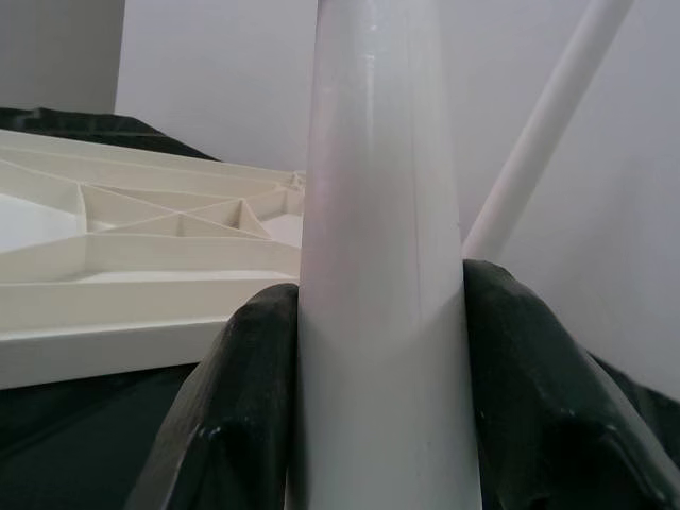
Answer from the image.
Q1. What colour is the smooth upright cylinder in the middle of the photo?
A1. White

Q2. At what distance from the camera does the thick white table leg at (x=377, y=267) appear? I need it in metres.
A2. 0.078 meters

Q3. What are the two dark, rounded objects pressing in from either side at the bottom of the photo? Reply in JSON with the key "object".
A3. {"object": "gripper fingers"}

Q4. Distance of the spot at (x=493, y=362) from the lens? I need it in metres.
A4. 0.070 meters

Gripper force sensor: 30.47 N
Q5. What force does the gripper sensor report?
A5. 30.47 N

Q6. What is the true 3D distance from the spot at (x=335, y=306) to the thick white table leg at (x=377, y=267)? I need it in metres.
A6. 0.010 meters

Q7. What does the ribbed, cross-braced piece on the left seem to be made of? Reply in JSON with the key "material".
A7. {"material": "plastic"}

